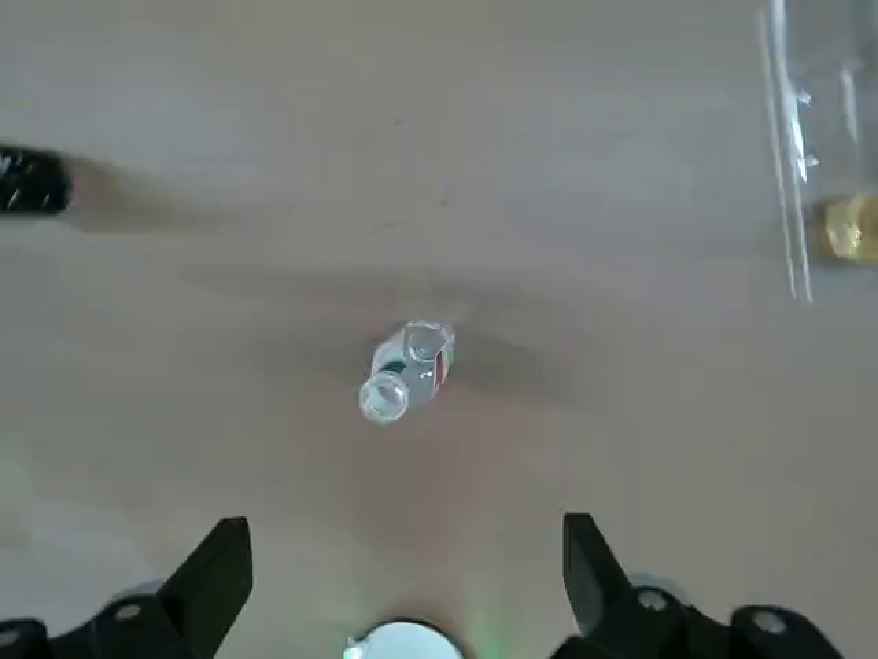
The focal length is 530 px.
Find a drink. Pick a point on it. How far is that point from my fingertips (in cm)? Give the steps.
Where the fingertips would meet: pixel (411, 518), depth ≈ 15.6 cm
Drink: pixel (413, 363), depth ≈ 50.7 cm
Ahead = object depth − fingertip depth = 50.7 − 15.6 = 35.1 cm
Right of the fingertips ≈ -1.7 cm
Down from the fingertips ≈ -2.5 cm
Total distance = √(ahead² + right² + down²) = √(35.1² + (-1.7)² + (-2.5)²) = 35.2 cm
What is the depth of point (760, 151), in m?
0.521
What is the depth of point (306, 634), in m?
0.759
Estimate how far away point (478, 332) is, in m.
0.616
